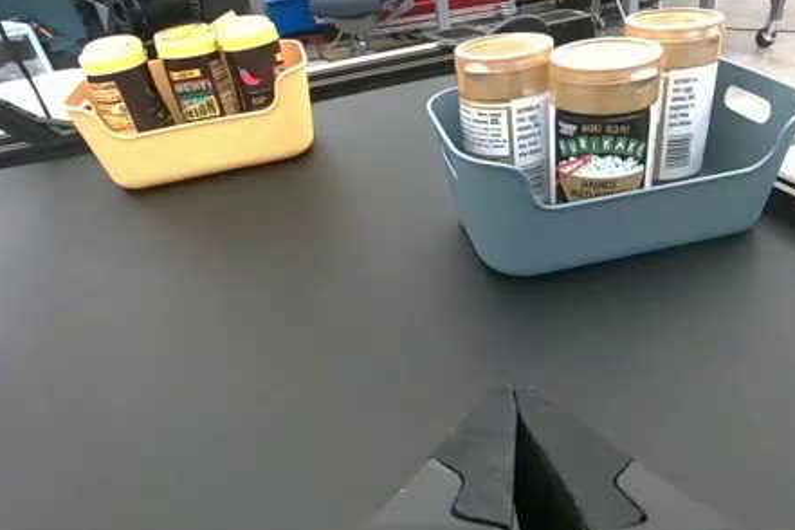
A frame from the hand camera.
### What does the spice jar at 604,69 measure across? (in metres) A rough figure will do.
0.05 m.

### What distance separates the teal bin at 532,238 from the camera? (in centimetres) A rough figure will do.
32 cm.

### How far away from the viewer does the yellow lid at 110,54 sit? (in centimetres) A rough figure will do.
46 cm.

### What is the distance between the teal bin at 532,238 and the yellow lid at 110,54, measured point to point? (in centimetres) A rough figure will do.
39 cm.

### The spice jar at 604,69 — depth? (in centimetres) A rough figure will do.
29 cm.

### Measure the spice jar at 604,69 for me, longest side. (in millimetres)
83 mm.

